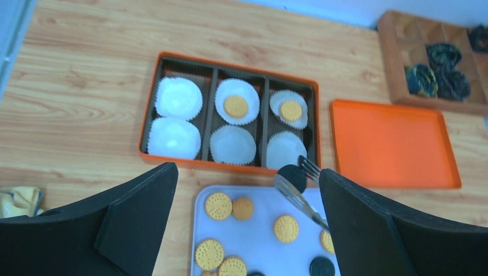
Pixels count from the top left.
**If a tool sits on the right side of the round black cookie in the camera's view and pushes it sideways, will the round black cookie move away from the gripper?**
no

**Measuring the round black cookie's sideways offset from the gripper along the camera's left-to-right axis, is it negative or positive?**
positive

